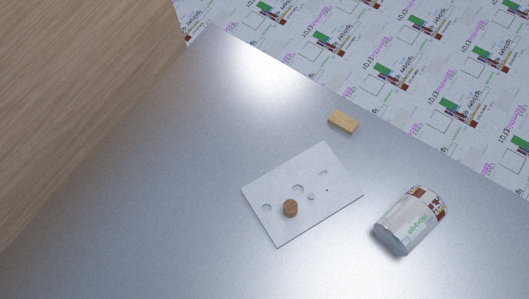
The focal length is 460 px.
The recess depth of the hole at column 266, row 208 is 0.3 inches.
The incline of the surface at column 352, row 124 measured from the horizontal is 0 degrees.
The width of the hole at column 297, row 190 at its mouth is 0.9 inches.
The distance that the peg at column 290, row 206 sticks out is 1.2 inches.
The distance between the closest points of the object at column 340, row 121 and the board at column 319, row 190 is 1.6 inches.
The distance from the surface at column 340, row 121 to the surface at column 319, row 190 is 5.8 inches.
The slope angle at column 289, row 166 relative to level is 0 degrees.
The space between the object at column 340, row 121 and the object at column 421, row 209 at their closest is 6.0 inches.
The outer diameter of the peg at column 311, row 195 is 0.5 inches.
